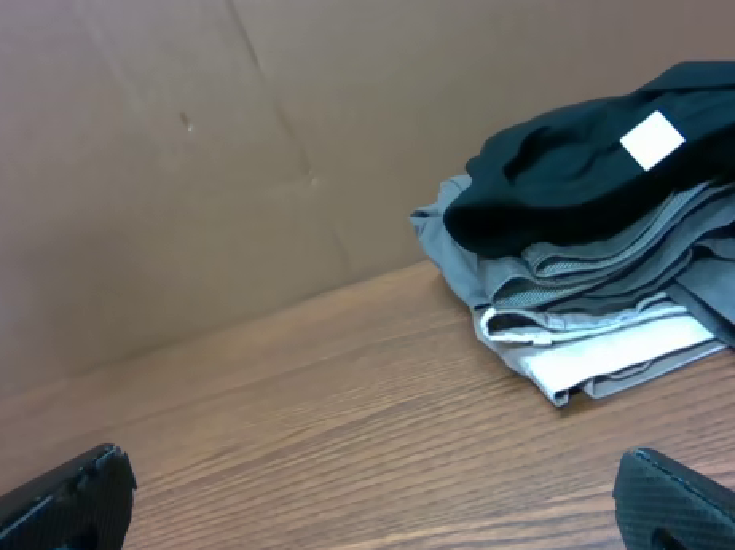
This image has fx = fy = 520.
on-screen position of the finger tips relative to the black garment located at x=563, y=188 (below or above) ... below
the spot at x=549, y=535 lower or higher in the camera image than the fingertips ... lower
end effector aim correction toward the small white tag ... right by 16.4 centimeters / up by 2.2 centimeters
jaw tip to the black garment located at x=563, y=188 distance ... 27.3 centimeters
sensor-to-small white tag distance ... 30.5 centimeters
